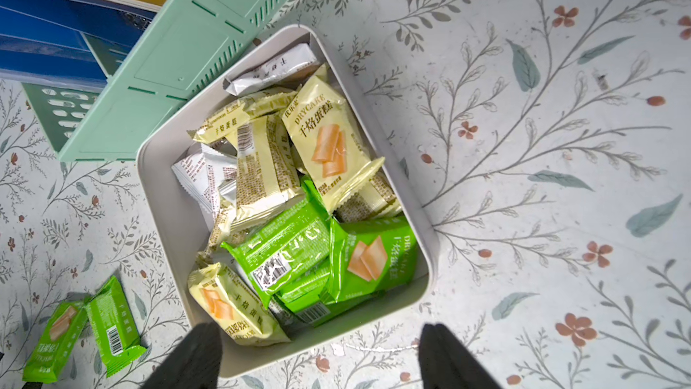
**Robot self-check: advance 20 centimeters in gripper direction; still short of the green cookie packet @ (116, 335)? (yes/no)**
no

**Compute the lateral displacement of the box @ (184, 228) from the center of the fingertips. Roughly is fine. Answer in a sentence.**
With respect to the gripper tips, the lateral displacement of the box @ (184, 228) is 12 centimeters to the left.

**What advance is still needed to bring the fingertips level with the pale yellow packet @ (338, 162)? Roughly is fine. Answer in a sentence.**
Along the gripper's pointing direction, the pale yellow packet @ (338, 162) lies ahead of the fingertips by 12 centimeters.

